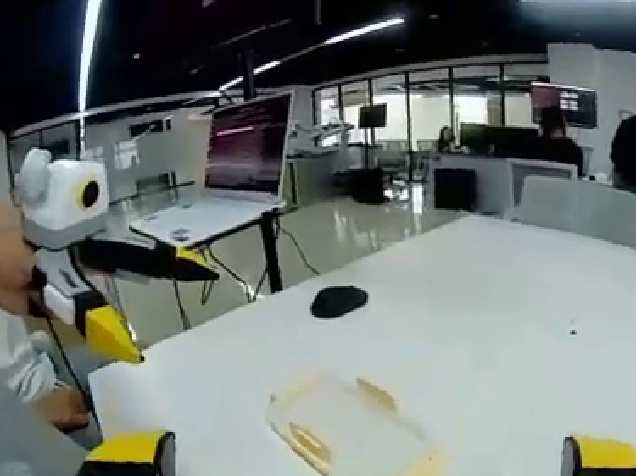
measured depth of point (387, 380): 0.41 meters
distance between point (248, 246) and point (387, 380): 3.25 meters
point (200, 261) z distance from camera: 0.33 meters
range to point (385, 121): 4.68 meters
